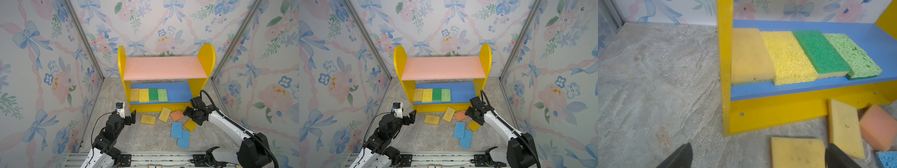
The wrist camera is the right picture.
Should the end effector go left or right so it's aligned with the flat yellow sponge at (798, 158)?
A) right
B) left
Answer:
A)
Up or down, and how much, to bring the fingers in line with the flat yellow sponge at (798, 158) in the wrist camera picture?
A) down: 17.5 centimetres
B) up: 17.5 centimetres
Answer:
A)
How far forward must the end effector still travel before its fingertips draw even with the flat yellow sponge at (798, 158)?
A) 5.6 centimetres
B) 10.9 centimetres
Answer:
B)
